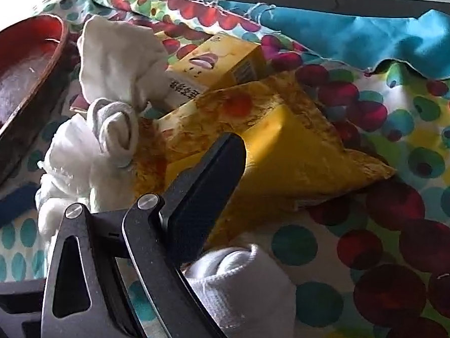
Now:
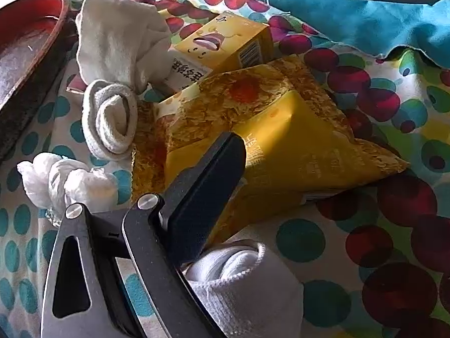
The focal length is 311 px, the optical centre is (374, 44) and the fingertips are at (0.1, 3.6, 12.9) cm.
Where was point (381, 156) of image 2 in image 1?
[369, 164]
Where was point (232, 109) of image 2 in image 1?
[226, 123]
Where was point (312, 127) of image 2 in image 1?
[301, 138]
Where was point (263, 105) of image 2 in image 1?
[256, 118]
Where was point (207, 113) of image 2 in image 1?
[203, 127]
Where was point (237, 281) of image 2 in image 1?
[231, 277]
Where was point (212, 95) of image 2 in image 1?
[207, 111]
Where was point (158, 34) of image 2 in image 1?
[155, 55]
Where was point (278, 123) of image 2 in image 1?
[269, 135]
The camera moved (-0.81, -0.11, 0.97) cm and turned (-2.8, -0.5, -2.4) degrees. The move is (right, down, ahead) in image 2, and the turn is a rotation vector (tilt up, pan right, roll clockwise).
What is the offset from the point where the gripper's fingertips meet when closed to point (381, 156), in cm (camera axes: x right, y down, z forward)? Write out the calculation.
Match in image 1: (369, 164)
Lens distortion: too large to triangulate
Estimated depth ~ 15.8 cm
Right of the camera ~ 0.4 cm
Down from the camera ~ 5.9 cm
Offset = (right, down, depth) - fingertips = (0.4, 5.9, 15.8) - (0.1, 3.6, 12.9) = (0.3, 2.3, 2.9) cm
Between the fingers? no
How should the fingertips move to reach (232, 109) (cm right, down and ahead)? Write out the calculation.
Match in image 1: (226, 123)
Lens distortion: too large to triangulate
Estimated depth ~ 14.8 cm
Right of the camera ~ -7.5 cm
Down from the camera ~ 3.4 cm
Offset = (right, down, depth) - fingertips = (-7.5, 3.4, 14.8) - (0.1, 3.6, 12.9) = (-7.6, -0.2, 1.9) cm
Between the fingers? no
